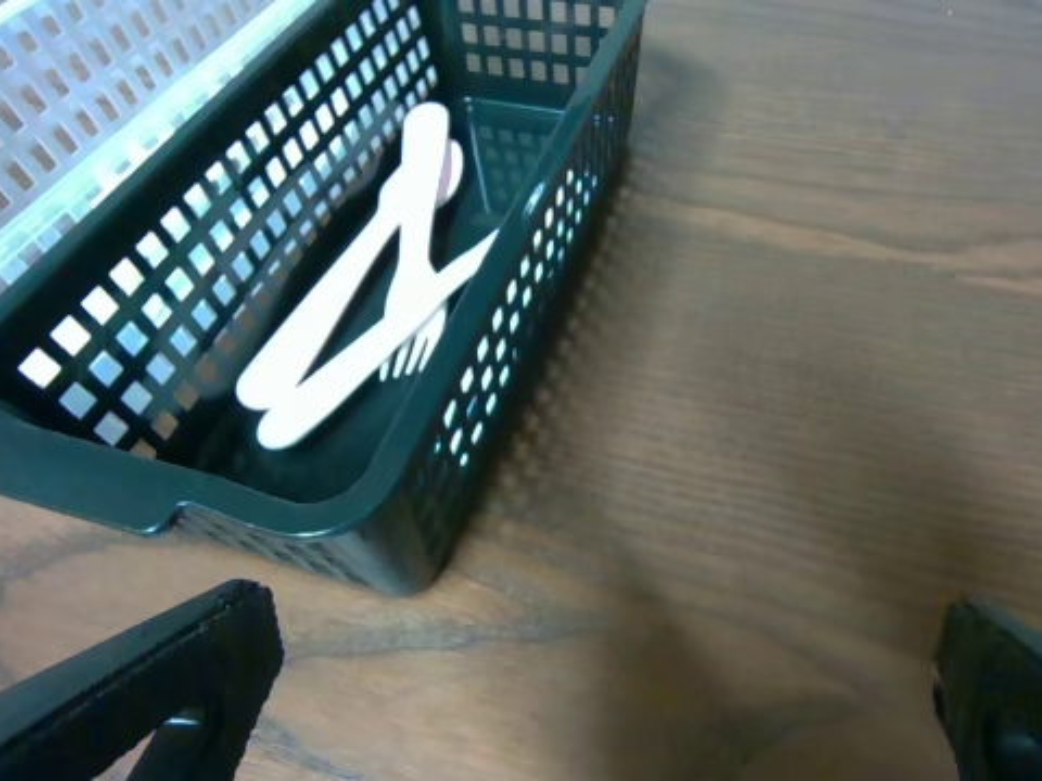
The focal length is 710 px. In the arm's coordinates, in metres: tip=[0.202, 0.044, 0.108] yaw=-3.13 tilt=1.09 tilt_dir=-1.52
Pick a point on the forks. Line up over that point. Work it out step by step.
Forks: at (411, 274)
Spot straight below the gripper: below the picture
Gap right in the picture ≈ -0.087 m
Gap up in the picture ≈ 0.184 m
Picture right, in the arm's axes = (cos(yaw), sin(yaw)) = (cos(-3.13), sin(-3.13)) = (-1.000, -0.012)
Picture up, in the arm's axes = (-sin(yaw), cos(yaw)) = (0.012, -1.000)
Move = gap right × picture right + gap up × picture up = -0.087 × (-1.000, -0.012) + 0.184 × (0.012, -1.000) = (0.089, -0.183) m
New position = tip + move = (0.202, 0.044) + (0.089, -0.183) = (0.291, -0.139) m
Length of the move = √(0.089² + (-0.183)²) = 0.203 m
Lined up to begin with (within 0.02 m)? 0.203 ≥ 0.02, so no
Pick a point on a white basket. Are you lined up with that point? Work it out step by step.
White basket: at (64, 87)
Spot straight below the gripper: below the picture
Gap right in the picture ≈ -0.239 m
Gap up in the picture ≈ 0.257 m
Picture right, in the arm's axes = (cos(yaw), sin(yaw)) = (cos(-3.13), sin(-3.13)) = (-1.000, -0.012)
Picture up, in the arm's axes = (-sin(yaw), cos(yaw)) = (0.012, -1.000)
Move = gap right × picture right + gap up × picture up = -0.239 × (-1.000, -0.012) + 0.257 × (0.012, -1.000) = (0.242, -0.254) m
New position = tip + move = (0.202, 0.044) + (0.242, -0.254) = (0.444, -0.210) m
Length of the move = √(0.242² + (-0.254)²) = 0.351 m
Lined up (within 0.02 m)? 0.351 ≥ 0.02, so no
